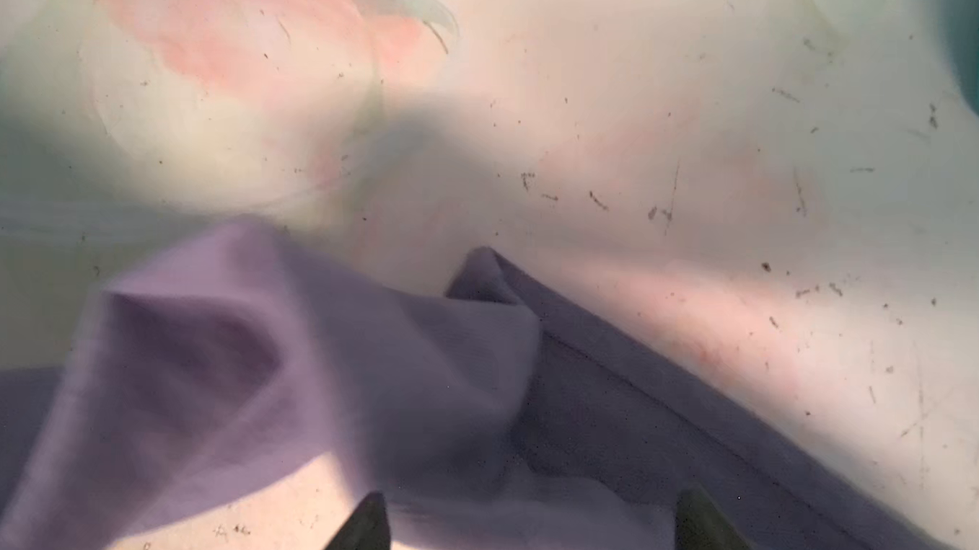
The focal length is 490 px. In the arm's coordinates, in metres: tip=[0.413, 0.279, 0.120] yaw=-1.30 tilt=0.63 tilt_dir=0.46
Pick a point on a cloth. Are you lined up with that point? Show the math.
Cloth: at (532, 436)
Where the gripper would land if it went straight down: (554, 410)
Offset right in the image ≈ -0.009 m
Offset up in the image ≈ -0.009 m
Image right, in the arm's axes = (cos(yaw), sin(yaw)) = (cos(-1.30), sin(-1.30)) = (0.267, -0.964)
Image up, in the arm's axes = (-sin(yaw), cos(yaw)) = (0.964, 0.267)
Move = offset right · image right + offset up · image up = -0.009 · (0.267, -0.964) + (-0.009) · (0.964, 0.267) = (-0.011, 0.006) m
Target = tip + move = (0.413, 0.279) + (-0.011, 0.006) = (0.402, 0.285) m
Distance to move = √((-0.011)² + 0.006²) = 0.013 m
Lined up (within 0.02 m)? 0.013 < 0.02, so yes
